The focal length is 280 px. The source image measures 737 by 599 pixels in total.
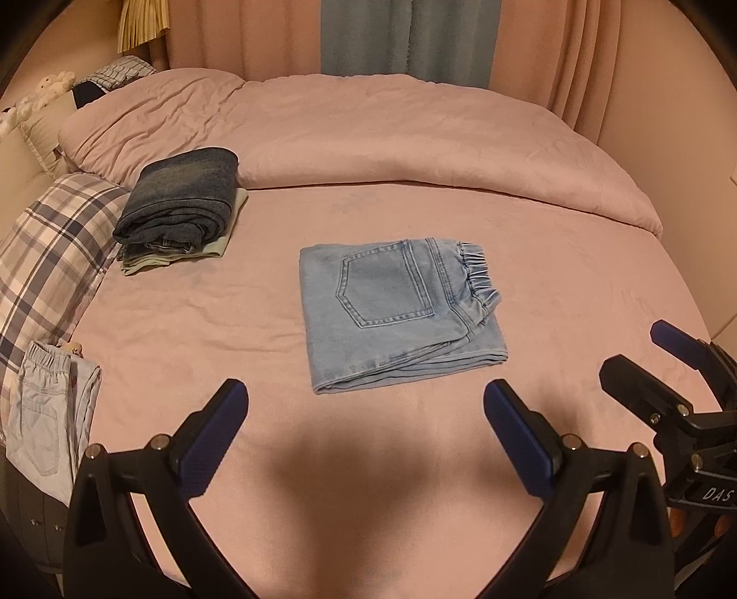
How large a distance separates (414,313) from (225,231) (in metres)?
0.324

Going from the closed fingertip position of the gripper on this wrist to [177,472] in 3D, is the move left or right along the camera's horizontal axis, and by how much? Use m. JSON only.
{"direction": "left", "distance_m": 0.053}

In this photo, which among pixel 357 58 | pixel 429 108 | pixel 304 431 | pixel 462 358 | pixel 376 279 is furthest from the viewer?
pixel 357 58

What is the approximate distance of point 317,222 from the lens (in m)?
0.438

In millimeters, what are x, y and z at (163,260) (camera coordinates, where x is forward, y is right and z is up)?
(377, -339, 64)

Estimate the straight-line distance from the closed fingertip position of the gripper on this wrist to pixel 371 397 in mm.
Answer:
144

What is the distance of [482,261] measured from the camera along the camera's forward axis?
1.153 feet

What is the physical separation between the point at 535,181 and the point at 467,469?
1.804 feet

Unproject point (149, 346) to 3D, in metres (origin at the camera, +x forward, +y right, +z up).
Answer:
(0.286, -0.287, -0.062)

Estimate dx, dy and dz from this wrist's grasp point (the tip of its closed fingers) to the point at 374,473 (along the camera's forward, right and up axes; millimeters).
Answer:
(85, 6, -118)

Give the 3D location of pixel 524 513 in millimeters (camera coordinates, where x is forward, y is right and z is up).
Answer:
(178, 146, -202)

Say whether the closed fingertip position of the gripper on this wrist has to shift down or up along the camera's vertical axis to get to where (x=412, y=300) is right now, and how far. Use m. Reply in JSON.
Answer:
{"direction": "up", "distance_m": 0.034}

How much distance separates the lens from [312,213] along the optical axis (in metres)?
0.453

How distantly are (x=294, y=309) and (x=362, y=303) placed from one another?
8.2cm

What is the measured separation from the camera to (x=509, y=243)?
1.349 feet

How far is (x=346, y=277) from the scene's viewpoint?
33.7cm

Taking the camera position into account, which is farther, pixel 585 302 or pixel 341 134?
pixel 341 134

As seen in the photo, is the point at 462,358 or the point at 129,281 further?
the point at 129,281

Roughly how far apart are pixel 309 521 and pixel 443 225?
43.3cm

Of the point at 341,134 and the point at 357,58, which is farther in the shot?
the point at 357,58

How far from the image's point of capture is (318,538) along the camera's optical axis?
0.175 metres

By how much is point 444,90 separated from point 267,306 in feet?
3.229

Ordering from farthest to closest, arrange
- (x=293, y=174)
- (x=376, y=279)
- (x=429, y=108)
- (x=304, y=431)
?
1. (x=429, y=108)
2. (x=293, y=174)
3. (x=376, y=279)
4. (x=304, y=431)

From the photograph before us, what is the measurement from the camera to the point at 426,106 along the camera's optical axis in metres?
0.665

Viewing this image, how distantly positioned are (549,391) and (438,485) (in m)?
0.161

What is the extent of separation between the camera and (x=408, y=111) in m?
0.617

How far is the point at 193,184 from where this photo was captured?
0.373 metres
